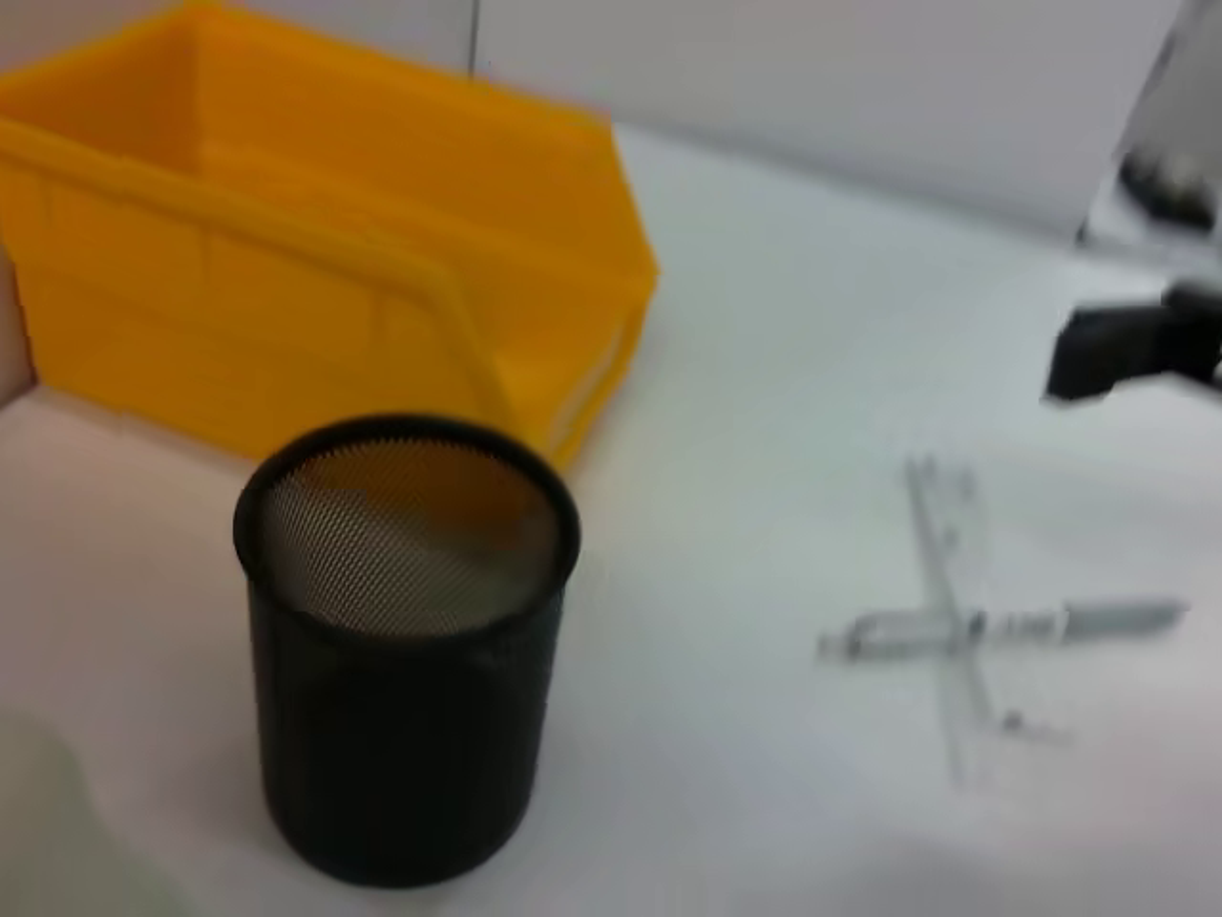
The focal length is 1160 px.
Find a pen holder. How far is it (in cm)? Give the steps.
Pixel: (405, 747)
Opposite edges: (252, 651), (554, 651)
Apparent size = 554 - 252 = 302 px
Actual size ≈ 7.3 cm
Depth = focal length × actual size / apparent size = 1160 × 7.3 / 302 = 28.0 cm
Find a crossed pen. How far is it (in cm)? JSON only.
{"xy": [1033, 623], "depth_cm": 42.4}
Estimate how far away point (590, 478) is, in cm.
46.8
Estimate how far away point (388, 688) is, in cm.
26.4
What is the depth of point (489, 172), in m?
0.472
